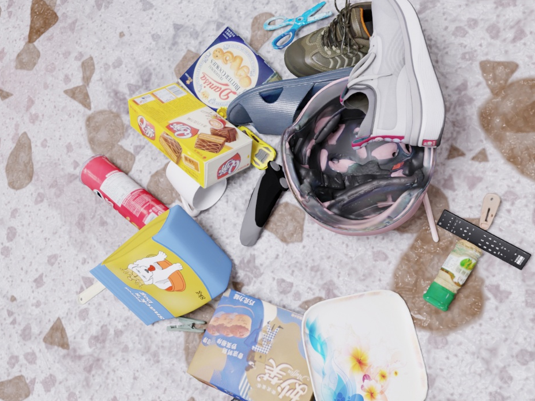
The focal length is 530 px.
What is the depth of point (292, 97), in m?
0.87
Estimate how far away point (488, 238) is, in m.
0.81
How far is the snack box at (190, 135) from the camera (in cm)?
95.8
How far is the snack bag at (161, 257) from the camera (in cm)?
92.7
